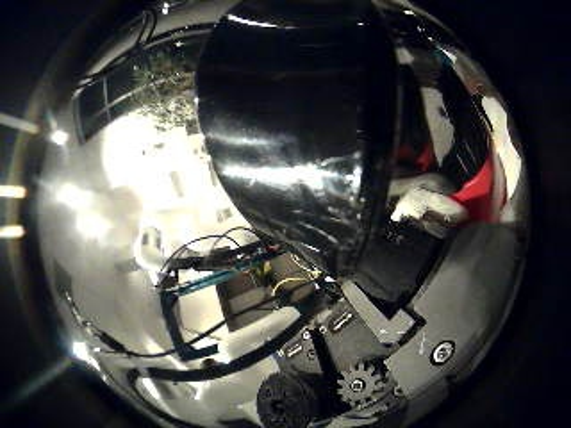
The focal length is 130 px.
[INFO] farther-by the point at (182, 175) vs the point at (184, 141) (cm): 50
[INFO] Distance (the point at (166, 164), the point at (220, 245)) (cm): 354
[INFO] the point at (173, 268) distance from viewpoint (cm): 29
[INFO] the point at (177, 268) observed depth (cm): 30
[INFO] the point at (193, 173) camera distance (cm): 303
